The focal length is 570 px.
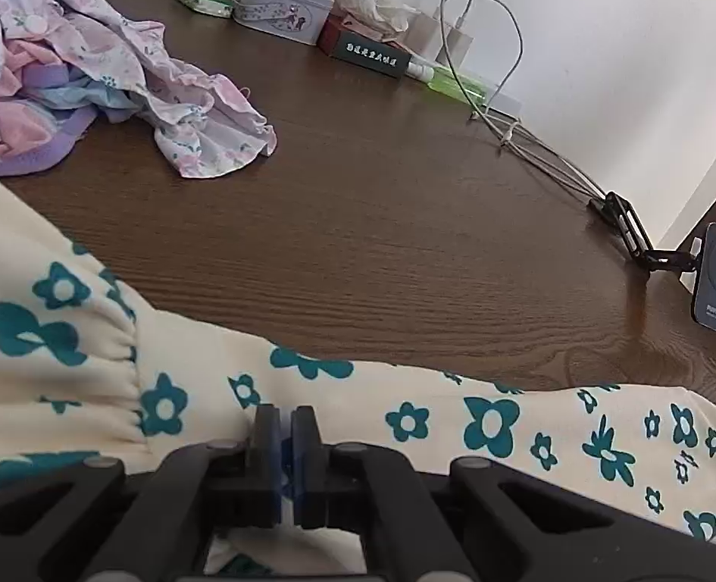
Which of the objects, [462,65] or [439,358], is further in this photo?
[462,65]

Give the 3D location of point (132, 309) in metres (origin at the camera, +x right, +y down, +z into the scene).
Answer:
(-0.060, 0.005, 0.143)

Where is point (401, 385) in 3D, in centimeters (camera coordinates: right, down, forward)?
(1.4, 3.0, 17.6)

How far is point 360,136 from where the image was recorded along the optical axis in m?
0.442

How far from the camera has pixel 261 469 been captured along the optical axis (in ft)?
0.333

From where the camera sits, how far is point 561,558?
0.065 metres

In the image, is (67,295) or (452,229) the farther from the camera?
(452,229)

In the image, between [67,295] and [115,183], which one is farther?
[115,183]

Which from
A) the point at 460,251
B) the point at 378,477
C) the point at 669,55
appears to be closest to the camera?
the point at 378,477

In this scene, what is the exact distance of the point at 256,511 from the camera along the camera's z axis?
0.095m

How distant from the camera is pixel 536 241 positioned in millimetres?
440

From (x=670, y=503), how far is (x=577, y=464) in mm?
68

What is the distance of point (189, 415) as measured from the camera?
135 millimetres

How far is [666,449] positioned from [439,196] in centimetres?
24.3

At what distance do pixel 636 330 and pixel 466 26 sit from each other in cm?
54.9

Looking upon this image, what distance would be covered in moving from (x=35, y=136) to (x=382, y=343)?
7.40 inches

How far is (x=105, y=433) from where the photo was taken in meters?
0.123

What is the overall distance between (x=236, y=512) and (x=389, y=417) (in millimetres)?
79

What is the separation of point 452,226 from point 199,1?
0.407 meters

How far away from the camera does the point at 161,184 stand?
0.869 ft

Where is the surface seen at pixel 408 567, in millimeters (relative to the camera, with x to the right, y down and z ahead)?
(7, 34, 64)

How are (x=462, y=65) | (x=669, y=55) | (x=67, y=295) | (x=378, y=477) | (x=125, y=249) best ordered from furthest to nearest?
1. (x=669, y=55)
2. (x=462, y=65)
3. (x=125, y=249)
4. (x=67, y=295)
5. (x=378, y=477)

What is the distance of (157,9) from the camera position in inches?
20.42
